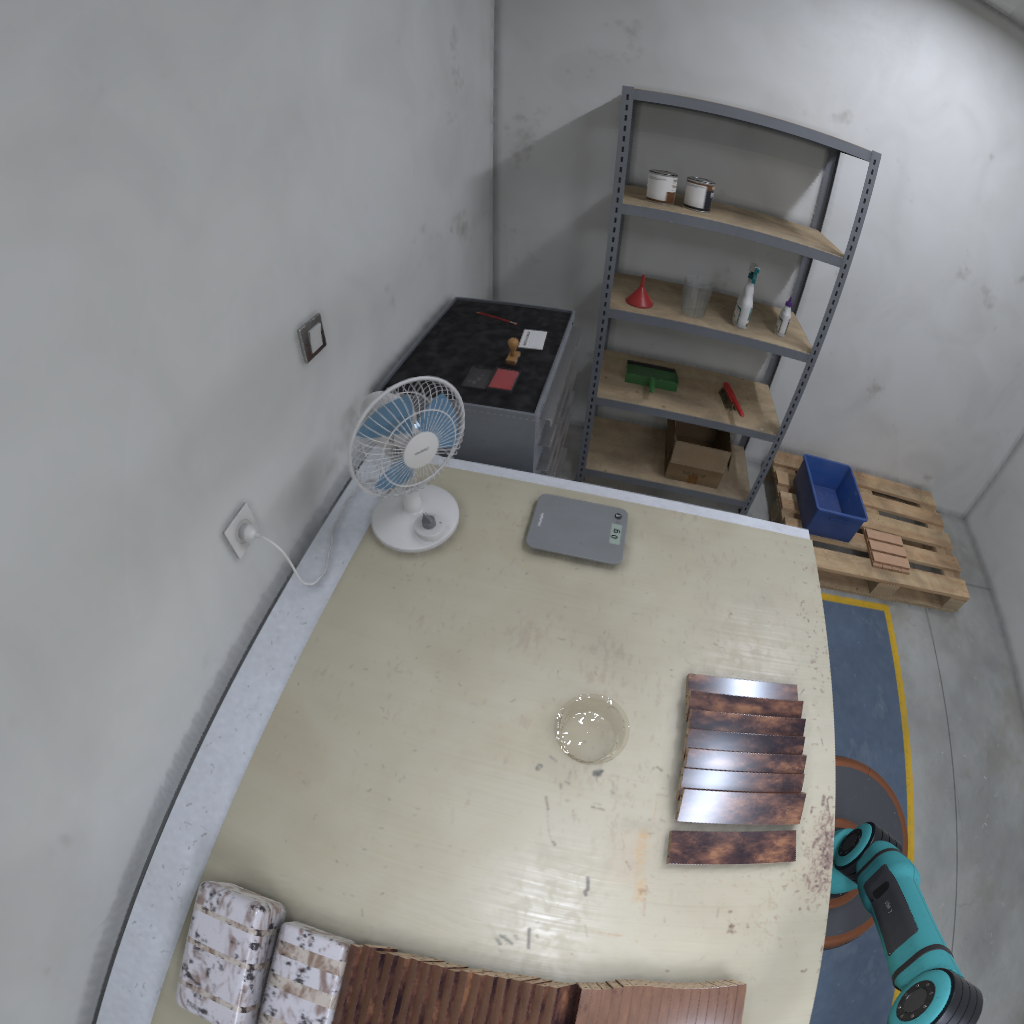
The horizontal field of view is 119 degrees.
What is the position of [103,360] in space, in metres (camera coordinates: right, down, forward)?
(-0.559, -0.207, 0.490)

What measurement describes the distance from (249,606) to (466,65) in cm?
186.3

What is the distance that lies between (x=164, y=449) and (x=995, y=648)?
3.486 m

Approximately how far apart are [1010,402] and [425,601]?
318.2cm

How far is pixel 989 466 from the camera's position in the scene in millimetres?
2033

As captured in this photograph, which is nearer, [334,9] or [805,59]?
[334,9]

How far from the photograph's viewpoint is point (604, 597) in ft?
3.342

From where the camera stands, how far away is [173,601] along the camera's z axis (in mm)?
718

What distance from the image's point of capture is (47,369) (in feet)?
1.321

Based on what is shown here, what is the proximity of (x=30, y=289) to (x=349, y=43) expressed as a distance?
87.7 centimetres

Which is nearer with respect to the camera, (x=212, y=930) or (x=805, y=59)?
(x=212, y=930)

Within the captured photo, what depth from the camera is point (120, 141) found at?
372 millimetres

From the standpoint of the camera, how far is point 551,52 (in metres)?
1.372

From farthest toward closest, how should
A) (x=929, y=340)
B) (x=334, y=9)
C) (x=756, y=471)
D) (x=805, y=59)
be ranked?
(x=756, y=471), (x=929, y=340), (x=805, y=59), (x=334, y=9)

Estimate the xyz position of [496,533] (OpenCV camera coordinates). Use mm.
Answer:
(-36, 49, 1132)

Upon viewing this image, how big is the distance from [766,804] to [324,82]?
1.635 m

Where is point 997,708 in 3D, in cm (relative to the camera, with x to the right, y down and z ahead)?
(245.4, 99.3, 148.2)

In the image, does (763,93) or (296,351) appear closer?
(296,351)

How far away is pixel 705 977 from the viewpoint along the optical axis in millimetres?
502

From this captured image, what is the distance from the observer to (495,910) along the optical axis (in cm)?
60.5

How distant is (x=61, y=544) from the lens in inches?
18.60

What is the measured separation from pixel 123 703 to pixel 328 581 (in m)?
0.524

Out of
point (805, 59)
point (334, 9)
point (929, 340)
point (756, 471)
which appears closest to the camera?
point (334, 9)
